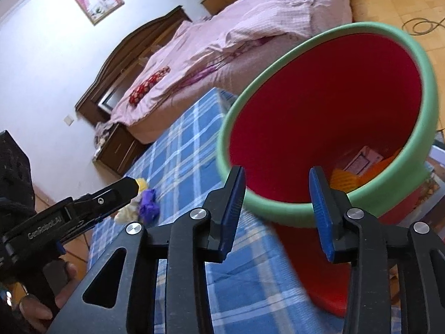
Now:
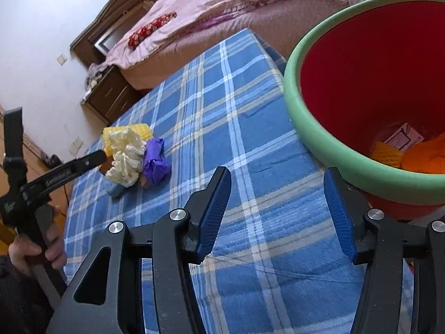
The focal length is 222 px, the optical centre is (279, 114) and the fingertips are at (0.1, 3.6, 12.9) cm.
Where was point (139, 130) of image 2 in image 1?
[139, 182]
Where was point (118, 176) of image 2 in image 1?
[123, 218]
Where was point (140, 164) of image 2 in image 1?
[137, 209]
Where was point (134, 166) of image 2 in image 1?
[133, 210]
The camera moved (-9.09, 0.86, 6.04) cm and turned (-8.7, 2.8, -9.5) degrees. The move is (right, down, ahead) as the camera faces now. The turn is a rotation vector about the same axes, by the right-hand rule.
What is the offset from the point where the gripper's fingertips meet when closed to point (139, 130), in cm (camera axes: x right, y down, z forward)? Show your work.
In image 1: (139, 182)
Lens distortion: too large to triangulate
Depth ≈ 28.4 cm
Right of the camera ≈ -21.0 cm
Down from the camera ≈ 2.4 cm
From the fingertips = (right, down, depth) - fingertips = (-21.0, 2.4, 28.4) - (0.1, 3.6, 12.9) = (-21.1, -1.2, 15.5) cm
Between the fingers? no
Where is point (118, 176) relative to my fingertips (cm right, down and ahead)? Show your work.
In image 1: (123, 218)
Lens distortion: too large to triangulate
Depth ≈ 20.9 cm
Right of the camera ≈ -19.5 cm
Down from the camera ≈ 7.5 cm
From the fingertips = (right, down, depth) - fingertips = (-19.5, 7.5, 20.9) - (0.1, 3.6, 12.9) = (-19.6, 3.9, 8.0) cm
Between the fingers? no
